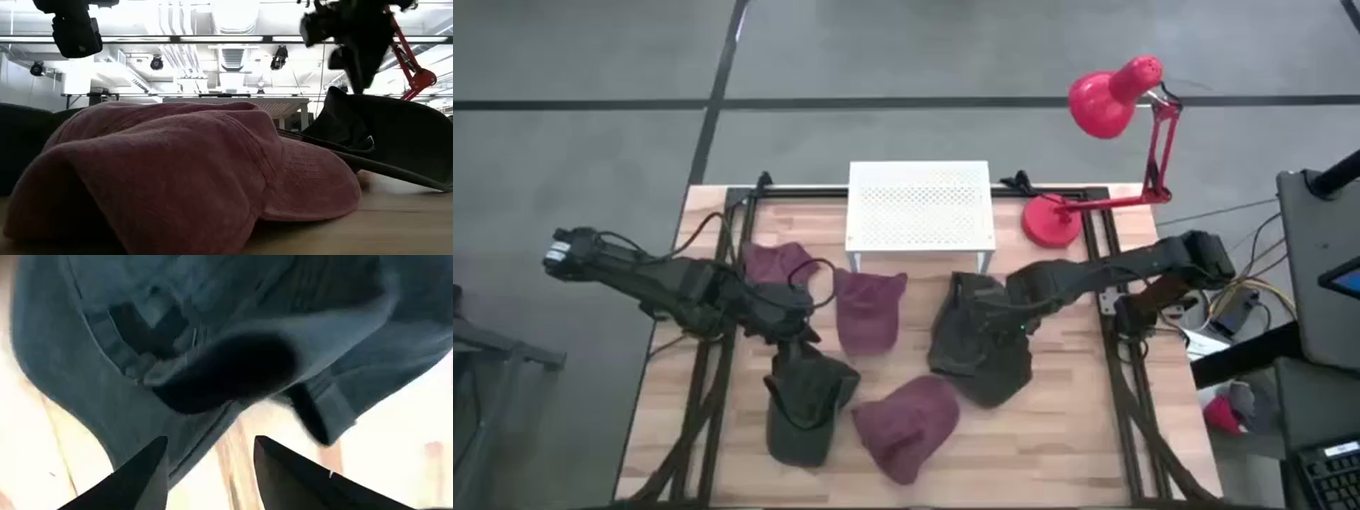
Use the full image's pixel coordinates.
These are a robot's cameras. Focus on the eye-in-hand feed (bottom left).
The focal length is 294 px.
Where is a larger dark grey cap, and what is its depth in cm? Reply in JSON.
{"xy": [201, 323], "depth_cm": 20.3}
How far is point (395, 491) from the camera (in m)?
0.24
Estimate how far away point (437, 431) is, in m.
0.22
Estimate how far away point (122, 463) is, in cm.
22.8
